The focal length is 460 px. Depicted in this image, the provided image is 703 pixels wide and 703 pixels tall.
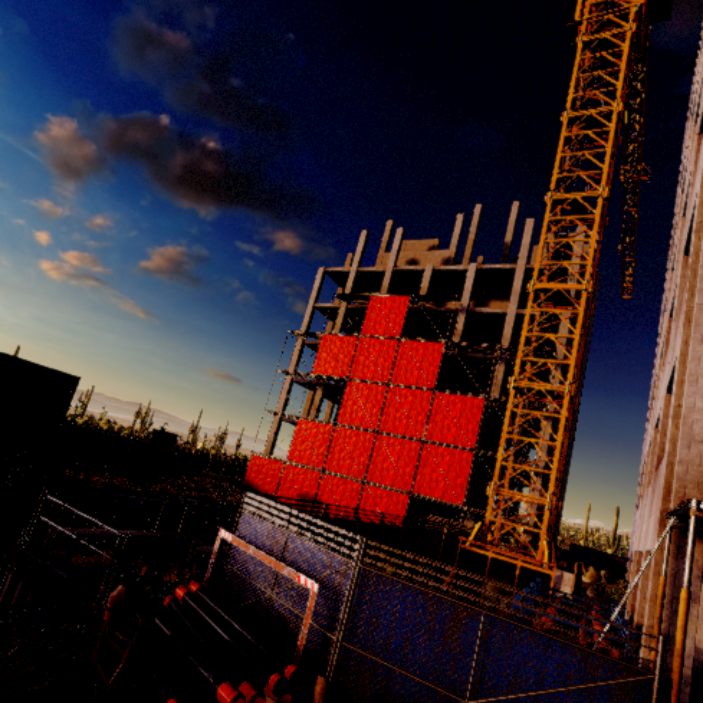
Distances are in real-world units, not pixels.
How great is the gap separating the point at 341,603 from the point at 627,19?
37.5 meters

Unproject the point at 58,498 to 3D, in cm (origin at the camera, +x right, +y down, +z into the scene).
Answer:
(-1264, 639, 1965)

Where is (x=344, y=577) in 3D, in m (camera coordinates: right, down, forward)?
(-0.11, 3.63, 7.09)

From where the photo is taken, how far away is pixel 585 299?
2115 cm

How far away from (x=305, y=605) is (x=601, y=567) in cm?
3139

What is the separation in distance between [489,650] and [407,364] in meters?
31.6

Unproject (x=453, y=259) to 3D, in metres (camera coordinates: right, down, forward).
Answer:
(10.07, -8.85, 45.88)

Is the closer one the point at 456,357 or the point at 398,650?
the point at 398,650

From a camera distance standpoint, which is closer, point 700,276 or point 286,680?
point 286,680

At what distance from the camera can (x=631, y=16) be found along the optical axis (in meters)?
25.6

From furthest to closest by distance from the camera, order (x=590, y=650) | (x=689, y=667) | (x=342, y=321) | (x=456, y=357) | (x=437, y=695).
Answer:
(x=342, y=321) > (x=456, y=357) > (x=689, y=667) > (x=437, y=695) > (x=590, y=650)

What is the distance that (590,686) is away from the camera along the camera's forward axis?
16.4ft

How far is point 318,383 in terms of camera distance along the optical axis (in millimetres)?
42530

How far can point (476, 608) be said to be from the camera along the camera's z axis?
5.86m

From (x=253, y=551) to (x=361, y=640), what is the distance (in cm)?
290

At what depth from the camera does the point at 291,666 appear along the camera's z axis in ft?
21.1

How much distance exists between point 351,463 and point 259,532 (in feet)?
90.1

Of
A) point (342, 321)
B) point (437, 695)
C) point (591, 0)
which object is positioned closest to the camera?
point (437, 695)

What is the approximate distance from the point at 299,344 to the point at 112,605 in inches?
1581

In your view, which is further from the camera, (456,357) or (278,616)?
(456,357)

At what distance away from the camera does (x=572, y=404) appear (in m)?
21.7

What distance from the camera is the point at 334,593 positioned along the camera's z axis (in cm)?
712

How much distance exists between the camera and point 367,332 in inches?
1579
